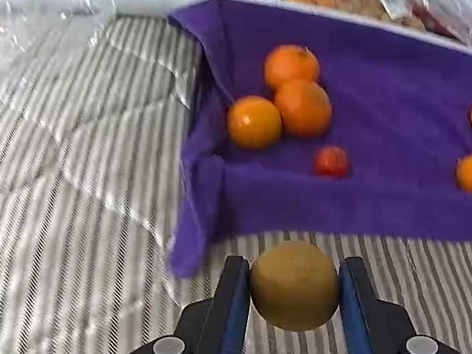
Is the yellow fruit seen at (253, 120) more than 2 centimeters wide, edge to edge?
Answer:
Yep.
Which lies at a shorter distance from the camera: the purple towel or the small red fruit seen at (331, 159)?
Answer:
The small red fruit.
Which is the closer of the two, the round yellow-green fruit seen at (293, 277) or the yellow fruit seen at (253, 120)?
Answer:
The round yellow-green fruit.
